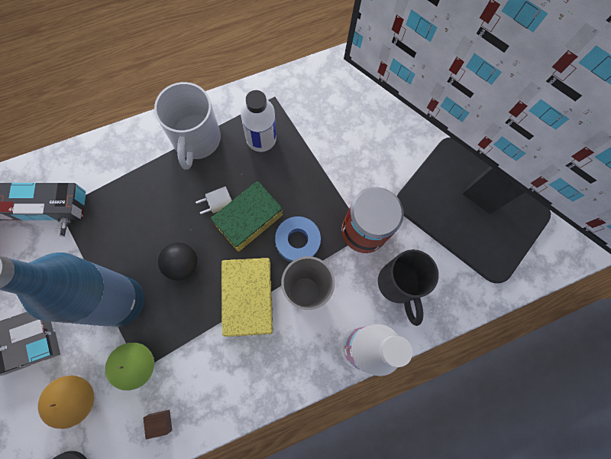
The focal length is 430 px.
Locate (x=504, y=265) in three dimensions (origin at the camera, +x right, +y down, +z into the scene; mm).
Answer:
(316, 58, 685)

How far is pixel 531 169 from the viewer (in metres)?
0.54

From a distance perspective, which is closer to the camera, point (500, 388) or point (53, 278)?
point (53, 278)

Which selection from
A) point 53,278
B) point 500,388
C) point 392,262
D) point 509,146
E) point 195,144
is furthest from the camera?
point 500,388

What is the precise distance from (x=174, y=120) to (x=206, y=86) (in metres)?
1.16

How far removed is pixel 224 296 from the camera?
63.9cm

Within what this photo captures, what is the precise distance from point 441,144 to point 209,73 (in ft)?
4.38

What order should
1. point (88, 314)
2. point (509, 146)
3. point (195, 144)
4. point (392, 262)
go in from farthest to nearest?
point (195, 144), point (392, 262), point (509, 146), point (88, 314)

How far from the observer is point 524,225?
70.3 cm

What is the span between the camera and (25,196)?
0.65m

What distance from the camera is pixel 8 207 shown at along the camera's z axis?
2.120 feet

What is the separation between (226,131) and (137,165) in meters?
0.16

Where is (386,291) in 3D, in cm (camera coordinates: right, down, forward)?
(12.1, 9.3, 64.4)

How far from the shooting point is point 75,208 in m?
0.66

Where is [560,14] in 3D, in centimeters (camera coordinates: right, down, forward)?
(21.7, -18.3, 36.8)

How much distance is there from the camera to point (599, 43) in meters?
0.36

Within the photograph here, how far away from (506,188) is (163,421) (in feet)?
1.92

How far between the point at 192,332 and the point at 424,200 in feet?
1.38

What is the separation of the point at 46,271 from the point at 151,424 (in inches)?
10.99

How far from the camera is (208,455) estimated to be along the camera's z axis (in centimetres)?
143.6

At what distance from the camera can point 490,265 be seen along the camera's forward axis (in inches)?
26.93

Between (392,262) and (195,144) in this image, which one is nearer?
(392,262)

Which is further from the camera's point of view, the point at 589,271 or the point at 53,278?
the point at 589,271
